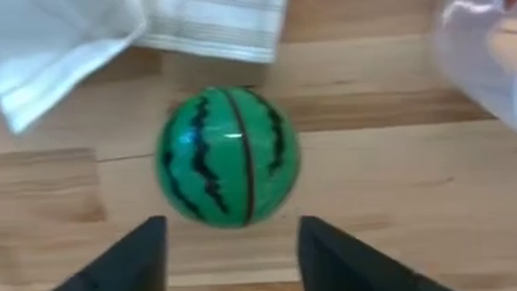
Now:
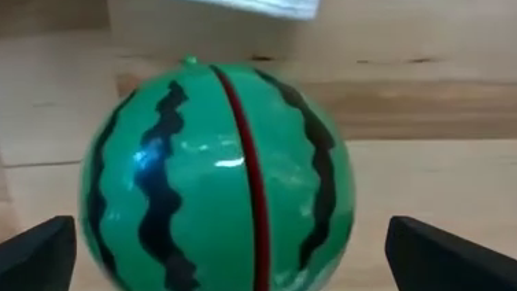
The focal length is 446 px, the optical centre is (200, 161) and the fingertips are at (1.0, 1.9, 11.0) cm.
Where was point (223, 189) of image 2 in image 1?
[230, 148]
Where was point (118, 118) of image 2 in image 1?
[176, 116]
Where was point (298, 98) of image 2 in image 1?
[266, 101]
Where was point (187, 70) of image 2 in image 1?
[207, 92]
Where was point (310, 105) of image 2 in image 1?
[273, 104]
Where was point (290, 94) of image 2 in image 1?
[260, 98]
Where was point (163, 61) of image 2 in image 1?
[193, 91]
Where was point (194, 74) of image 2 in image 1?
[212, 93]
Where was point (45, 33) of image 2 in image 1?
[128, 79]
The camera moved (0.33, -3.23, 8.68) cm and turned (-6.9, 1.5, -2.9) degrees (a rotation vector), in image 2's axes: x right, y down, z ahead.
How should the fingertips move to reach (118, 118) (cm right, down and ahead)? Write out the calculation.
In image 1: (176, 116)
Lens distortion: small
With the camera's turn undone = (176, 116) rotated by (6.9, -1.5, 2.9) degrees = (167, 59)
Disparity in y = 59 - 118 = -59 px
Pixels from centre = 59 - 161 = -102 px
Depth = (focal length * move down - pixels from centre * move ahead) / disparity = (446 * (-3.23) - (-102) * 8.68) / (-59) = (-1440.58 - (-885.36)) / (-59) = -555.22 / (-59) = 9.4 cm
Right of the camera = (x - centre x) * depth / focal length = (118 - 200) * 9.4 / 446 = -1.7 cm
Down from the camera = (y - centre y) * depth / focal length = (118 - 161) * 9.4 / 446 = -0.9 cm
From the fingertips = (right, down, depth) - fingertips = (-1.7, -0.9, 9.4) - (1.0, 1.9, 11.0) = (-2.7, -2.8, -1.6) cm
Would the fingertips close on that exact spot? no
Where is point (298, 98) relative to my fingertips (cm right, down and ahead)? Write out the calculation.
In image 1: (266, 101)
Lens distortion: small
With the camera's turn undone = (266, 101) rotated by (6.9, -1.5, 2.9) degrees = (260, 49)
Disparity in y = 49 - 98 = -49 px
Pixels from centre = 49 - 161 = -112 px
Depth = (focal length * move down - pixels from centre * move ahead) / disparity = (446 * (-3.23) - (-112) * 8.68) / (-49) = (-1440.58 - (-972.16)) / (-49) = -468.42 / (-49) = 9.6 cm
Right of the camera = (x - centre x) * depth / focal length = (298 - 200) * 9.6 / 446 = 2.1 cm
Down from the camera = (y - centre y) * depth / focal length = (98 - 161) * 9.6 / 446 = -1.4 cm
From the fingertips = (right, down, depth) - fingertips = (2.1, -1.4, 9.6) - (1.0, 1.9, 11.0) = (1.1, -3.3, -1.4) cm
Would the fingertips close on that exact spot? no
